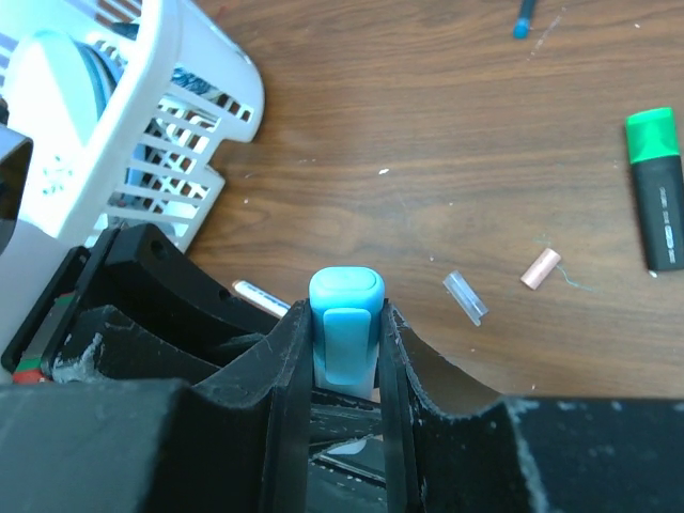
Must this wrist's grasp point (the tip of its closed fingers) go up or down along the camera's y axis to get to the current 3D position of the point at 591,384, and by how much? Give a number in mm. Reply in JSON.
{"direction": "down", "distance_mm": 66}

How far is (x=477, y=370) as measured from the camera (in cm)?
32.1

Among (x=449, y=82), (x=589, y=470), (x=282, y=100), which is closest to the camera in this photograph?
(x=589, y=470)

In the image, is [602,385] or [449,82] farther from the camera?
[449,82]

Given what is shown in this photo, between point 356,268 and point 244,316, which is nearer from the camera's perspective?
point 356,268

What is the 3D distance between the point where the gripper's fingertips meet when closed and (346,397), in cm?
3.7

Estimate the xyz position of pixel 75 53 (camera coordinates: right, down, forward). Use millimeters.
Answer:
(-267, -203, 402)

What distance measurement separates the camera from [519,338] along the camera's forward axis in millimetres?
310

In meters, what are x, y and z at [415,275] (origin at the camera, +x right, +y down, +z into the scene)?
(0.053, 0.010, 0.349)

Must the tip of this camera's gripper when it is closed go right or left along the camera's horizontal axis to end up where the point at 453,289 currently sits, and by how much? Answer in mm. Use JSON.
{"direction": "right", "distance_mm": 82}

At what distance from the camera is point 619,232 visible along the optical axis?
11.33 inches

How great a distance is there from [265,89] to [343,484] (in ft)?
1.267

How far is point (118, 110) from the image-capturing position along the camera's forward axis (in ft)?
0.914

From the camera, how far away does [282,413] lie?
0.076 meters

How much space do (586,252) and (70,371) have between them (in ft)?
1.006

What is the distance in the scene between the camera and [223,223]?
442mm

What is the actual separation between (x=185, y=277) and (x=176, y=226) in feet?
0.986

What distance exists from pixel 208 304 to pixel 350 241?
231 mm

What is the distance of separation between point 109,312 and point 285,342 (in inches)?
2.12

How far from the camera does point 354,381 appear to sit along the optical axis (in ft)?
0.495

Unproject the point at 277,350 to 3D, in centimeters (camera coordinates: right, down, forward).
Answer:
(-1.7, 2.1, 10.0)

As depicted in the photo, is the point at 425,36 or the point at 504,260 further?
the point at 425,36

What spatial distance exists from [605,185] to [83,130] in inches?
18.40

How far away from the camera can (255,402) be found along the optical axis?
0.207 ft

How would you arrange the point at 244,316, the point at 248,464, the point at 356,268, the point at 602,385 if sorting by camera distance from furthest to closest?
the point at 602,385 → the point at 244,316 → the point at 356,268 → the point at 248,464

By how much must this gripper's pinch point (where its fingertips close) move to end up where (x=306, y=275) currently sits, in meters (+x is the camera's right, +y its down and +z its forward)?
(-0.040, -0.007, 0.244)

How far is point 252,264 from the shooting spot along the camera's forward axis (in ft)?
1.383
